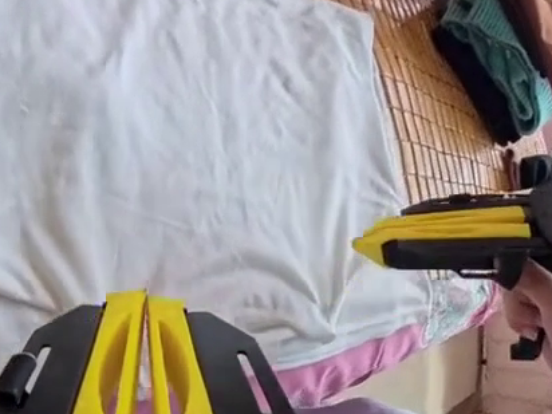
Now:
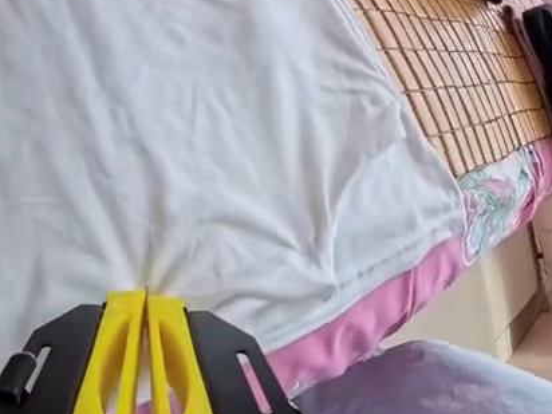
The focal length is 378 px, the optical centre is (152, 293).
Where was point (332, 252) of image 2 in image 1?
[338, 313]
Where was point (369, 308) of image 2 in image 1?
[348, 359]
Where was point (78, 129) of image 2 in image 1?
[207, 180]
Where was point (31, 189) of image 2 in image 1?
[168, 213]
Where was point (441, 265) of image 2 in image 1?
[403, 342]
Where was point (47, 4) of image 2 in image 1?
[201, 73]
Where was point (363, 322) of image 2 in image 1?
[343, 368]
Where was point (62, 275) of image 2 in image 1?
[175, 280]
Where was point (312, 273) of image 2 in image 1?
[324, 323]
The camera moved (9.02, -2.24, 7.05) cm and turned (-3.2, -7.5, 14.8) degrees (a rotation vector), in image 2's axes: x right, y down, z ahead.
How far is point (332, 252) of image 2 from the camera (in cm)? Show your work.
Same point in image 1: (338, 313)
Lens distortion: too large to triangulate
Depth by eye ~ 21.9 cm
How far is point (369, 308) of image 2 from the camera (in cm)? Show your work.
Same point in image 1: (348, 359)
Lens distortion: too large to triangulate
Depth by eye ~ 24.4 cm
